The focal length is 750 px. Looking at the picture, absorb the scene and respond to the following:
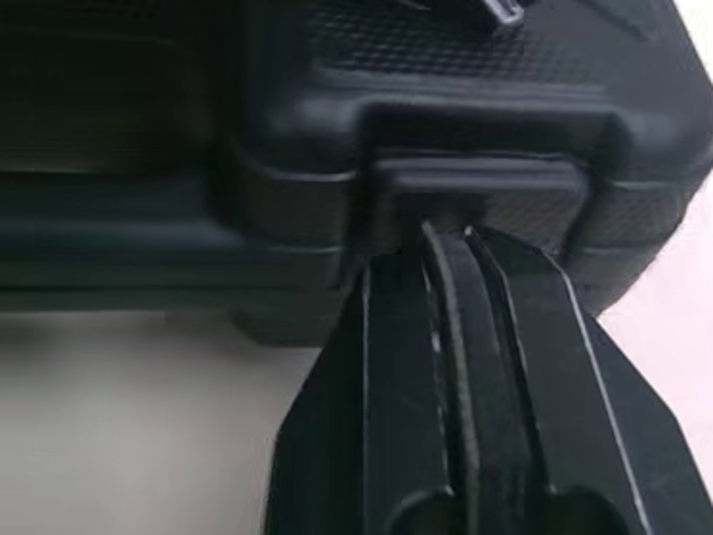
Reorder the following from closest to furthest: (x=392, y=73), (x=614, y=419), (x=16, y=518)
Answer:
1. (x=614, y=419)
2. (x=392, y=73)
3. (x=16, y=518)

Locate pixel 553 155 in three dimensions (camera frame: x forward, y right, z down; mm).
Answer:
(88, 24, -14)

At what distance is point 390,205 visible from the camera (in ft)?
0.280

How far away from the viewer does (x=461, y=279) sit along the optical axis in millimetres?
74

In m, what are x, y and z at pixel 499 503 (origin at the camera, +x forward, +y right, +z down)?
(0.058, 0.011, 0.018)

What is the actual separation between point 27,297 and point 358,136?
4.5cm

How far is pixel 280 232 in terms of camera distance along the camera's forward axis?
0.087 meters

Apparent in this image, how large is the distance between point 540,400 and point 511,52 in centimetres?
4.5

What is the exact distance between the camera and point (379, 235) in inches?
3.46

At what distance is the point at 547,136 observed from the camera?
0.086 m

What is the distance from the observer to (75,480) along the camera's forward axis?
0.106m

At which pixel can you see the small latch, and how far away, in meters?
(469,188), 0.085 meters

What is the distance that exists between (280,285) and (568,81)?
4.3 cm

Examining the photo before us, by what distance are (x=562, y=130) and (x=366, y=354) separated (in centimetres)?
3.9

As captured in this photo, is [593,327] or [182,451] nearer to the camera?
[593,327]

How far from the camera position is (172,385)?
0.373 ft

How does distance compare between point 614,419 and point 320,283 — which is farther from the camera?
point 320,283

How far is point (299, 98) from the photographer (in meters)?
0.079
